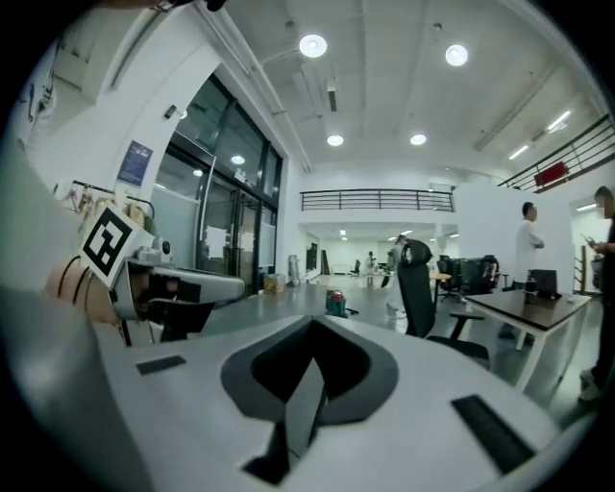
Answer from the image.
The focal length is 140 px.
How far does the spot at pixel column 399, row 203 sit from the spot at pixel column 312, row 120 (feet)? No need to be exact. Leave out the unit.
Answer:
14
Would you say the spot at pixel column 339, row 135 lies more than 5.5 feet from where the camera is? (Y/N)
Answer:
Y
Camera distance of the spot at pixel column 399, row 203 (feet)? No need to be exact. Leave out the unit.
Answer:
16
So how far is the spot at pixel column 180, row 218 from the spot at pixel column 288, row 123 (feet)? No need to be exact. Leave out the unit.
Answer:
13
